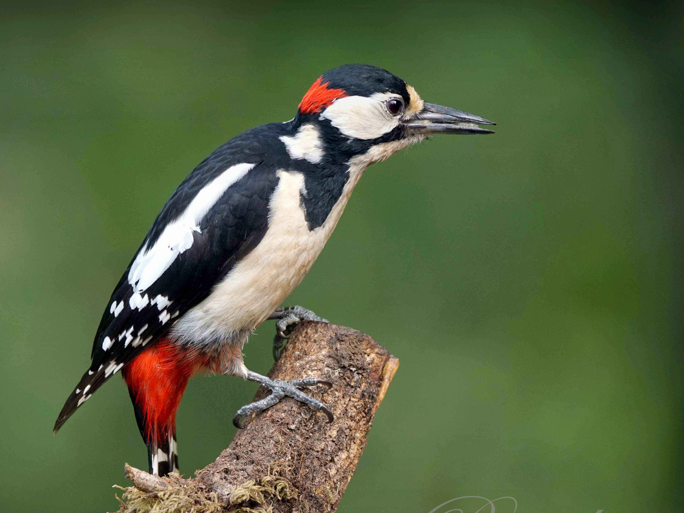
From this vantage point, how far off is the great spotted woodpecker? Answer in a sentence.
From where the picture was taken, the great spotted woodpecker is about 0.342 m away.
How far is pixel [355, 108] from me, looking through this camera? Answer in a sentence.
Relative to the camera, pixel [355, 108] sits at a depth of 0.346 m.
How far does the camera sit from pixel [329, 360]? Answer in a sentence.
In this image, the depth of pixel [329, 360] is roughly 0.337 m.
